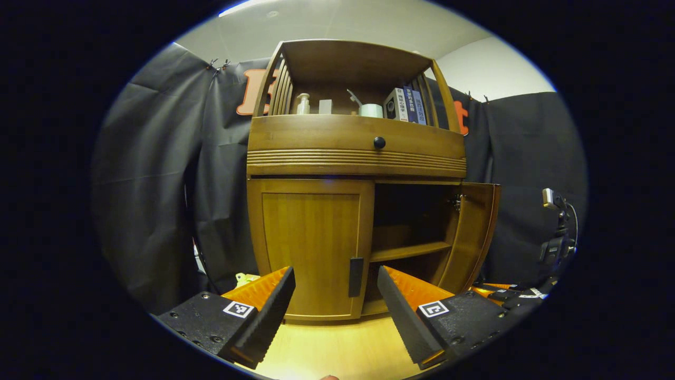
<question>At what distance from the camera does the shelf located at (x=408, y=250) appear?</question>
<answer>About 40.2 centimeters.</answer>
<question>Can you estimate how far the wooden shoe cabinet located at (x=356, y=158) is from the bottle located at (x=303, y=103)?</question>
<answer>I get 39.2 centimeters.</answer>
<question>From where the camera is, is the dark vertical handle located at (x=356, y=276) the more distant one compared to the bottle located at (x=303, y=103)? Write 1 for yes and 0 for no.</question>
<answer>0</answer>
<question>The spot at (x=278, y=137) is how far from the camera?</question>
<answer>About 31.5 centimeters.</answer>
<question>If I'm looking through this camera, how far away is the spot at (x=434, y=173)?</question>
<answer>Around 34.2 centimeters.</answer>
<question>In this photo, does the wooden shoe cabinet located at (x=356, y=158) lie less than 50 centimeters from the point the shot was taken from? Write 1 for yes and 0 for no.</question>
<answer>1</answer>
